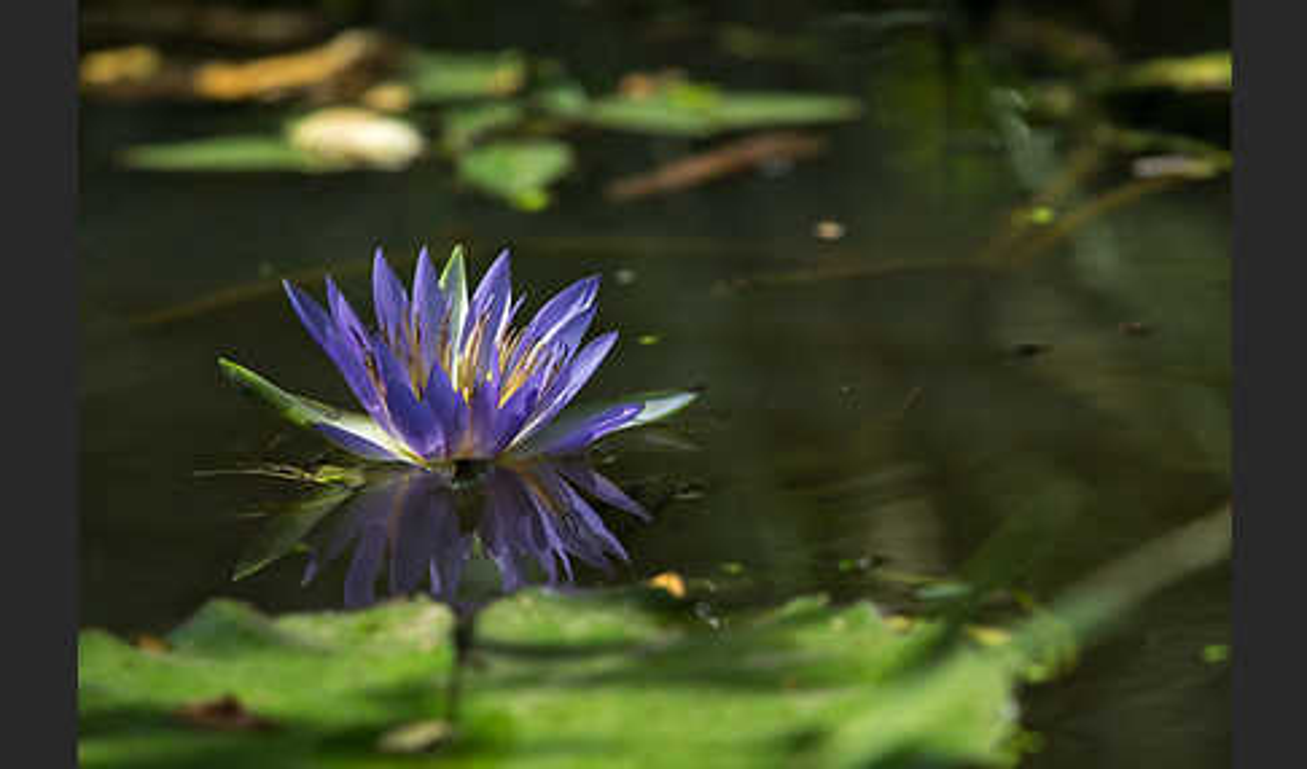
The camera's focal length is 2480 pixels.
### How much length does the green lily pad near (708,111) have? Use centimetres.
13.8 cm

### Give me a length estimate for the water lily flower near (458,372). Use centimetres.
12.9 cm

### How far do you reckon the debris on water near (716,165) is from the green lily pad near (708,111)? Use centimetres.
8.3 cm

